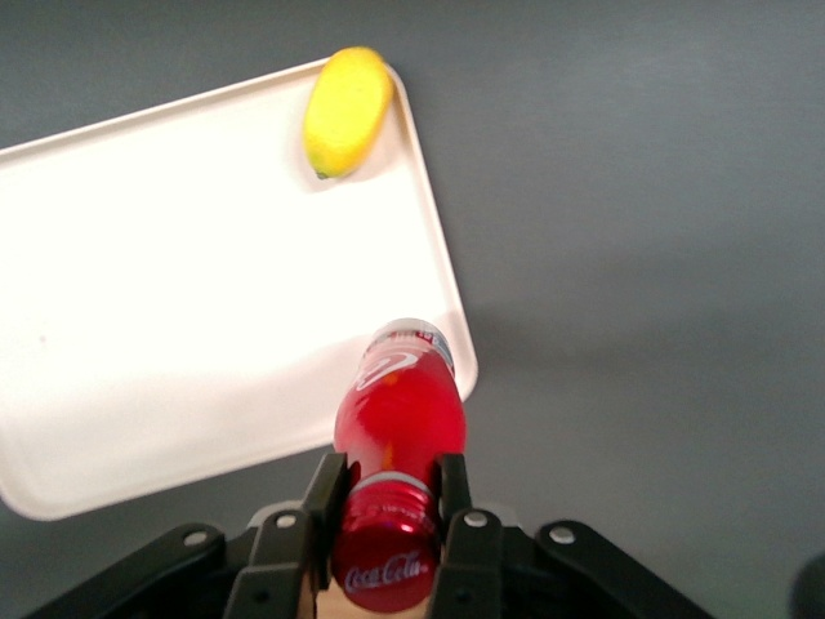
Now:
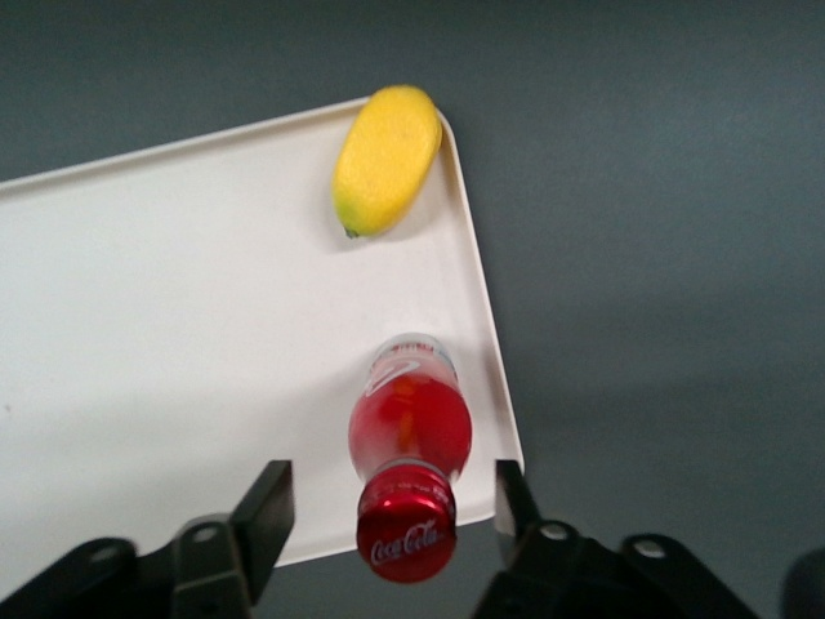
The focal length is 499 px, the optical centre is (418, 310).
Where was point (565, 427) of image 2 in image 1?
[510, 333]
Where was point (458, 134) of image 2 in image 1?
[408, 86]
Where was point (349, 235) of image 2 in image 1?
[320, 177]
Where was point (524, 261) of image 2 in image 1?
[469, 194]
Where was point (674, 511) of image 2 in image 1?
[602, 398]
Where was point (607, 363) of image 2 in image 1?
[543, 277]
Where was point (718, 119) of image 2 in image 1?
[630, 64]
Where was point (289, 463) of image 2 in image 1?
on the gripper
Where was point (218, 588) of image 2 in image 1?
on the gripper
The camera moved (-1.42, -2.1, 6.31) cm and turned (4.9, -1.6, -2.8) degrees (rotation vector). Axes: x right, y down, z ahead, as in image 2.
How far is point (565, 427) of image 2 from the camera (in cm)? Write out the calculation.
In image 1: (510, 333)
Lens distortion: small
Corrected for the turn = (510, 333) rotated by (-4.9, 1.6, 2.8) degrees = (523, 381)
Shift in y = 381 − 427 = -46 px
Pixels from centre = 381 − 310 = 71 px
Depth = (focal length × move down − pixels from centre × move ahead) / shift = (499 × (-2.1) − 71 × 6.31) / (-46) = (-1047.9 − 448.01) / (-46) = -1495.91 / (-46) = 32.5 cm
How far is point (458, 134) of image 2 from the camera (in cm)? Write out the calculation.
In image 1: (408, 86)
Lens distortion: small
Corrected for the turn = (408, 86) rotated by (-4.9, 1.6, 2.8) degrees = (432, 136)
Shift in x = 432 − 458 = -26 px
Pixels from centre = 432 − 418 = 14 px
Depth = (focal length × move right − pixels from centre × move ahead) / shift = (499 × (-1.42) − 14 × 6.31) / (-26) = (-708.58 − 88.34) / (-26) = -796.92 / (-26) = 30.7 cm
